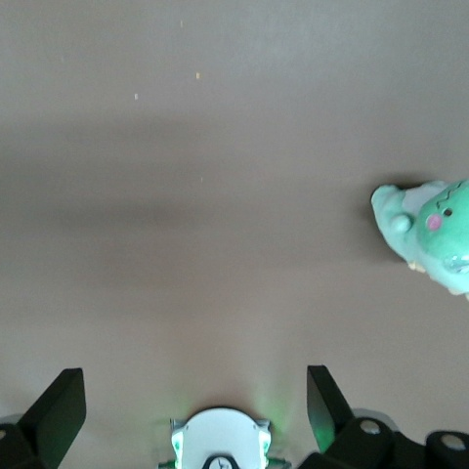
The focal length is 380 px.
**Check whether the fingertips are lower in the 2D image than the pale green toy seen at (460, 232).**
Yes.

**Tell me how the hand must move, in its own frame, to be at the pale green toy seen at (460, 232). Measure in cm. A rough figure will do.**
Shift 26 cm to the right, 4 cm up and 22 cm forward.

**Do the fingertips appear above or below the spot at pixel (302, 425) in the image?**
The fingertips appear above the spot at pixel (302, 425) in the image.

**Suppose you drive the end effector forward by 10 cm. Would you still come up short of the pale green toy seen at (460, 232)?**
yes

